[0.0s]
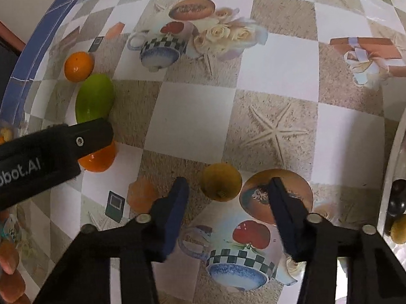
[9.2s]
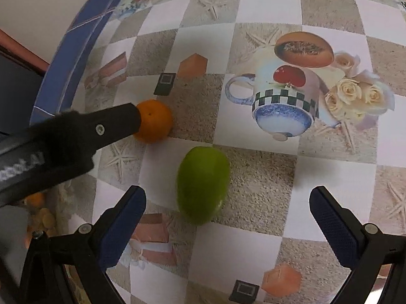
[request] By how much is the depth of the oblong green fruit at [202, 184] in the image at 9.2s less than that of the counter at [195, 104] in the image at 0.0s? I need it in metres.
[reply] 0.036 metres
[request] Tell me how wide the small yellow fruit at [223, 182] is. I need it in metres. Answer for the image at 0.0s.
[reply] around 0.028 metres
